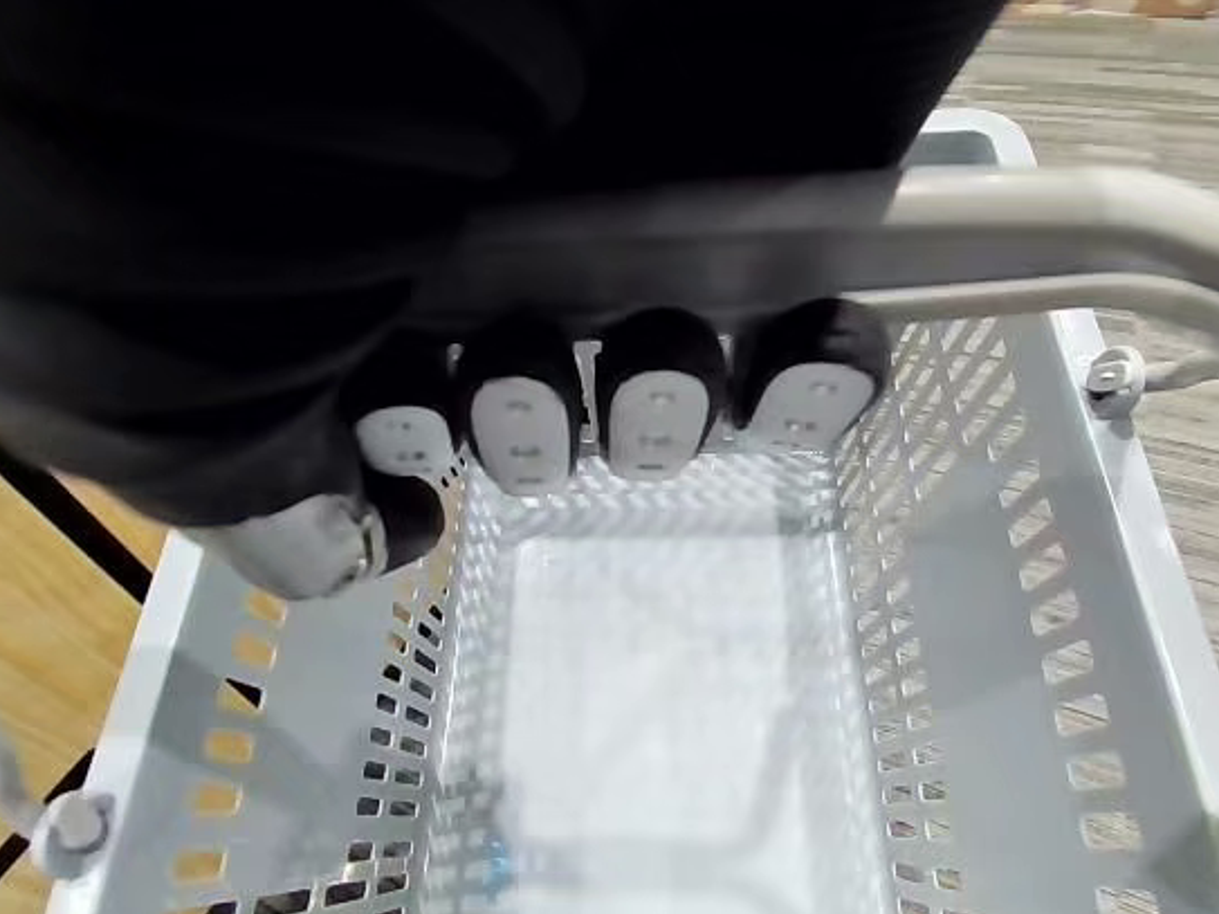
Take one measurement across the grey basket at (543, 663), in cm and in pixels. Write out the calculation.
True span ~ 26.0 cm
Edges: (129, 663), (1213, 663)
Span in the image = 1213 - 129 = 1084 px
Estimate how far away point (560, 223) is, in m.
0.072
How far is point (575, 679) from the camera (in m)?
0.377
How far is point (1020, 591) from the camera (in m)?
0.207
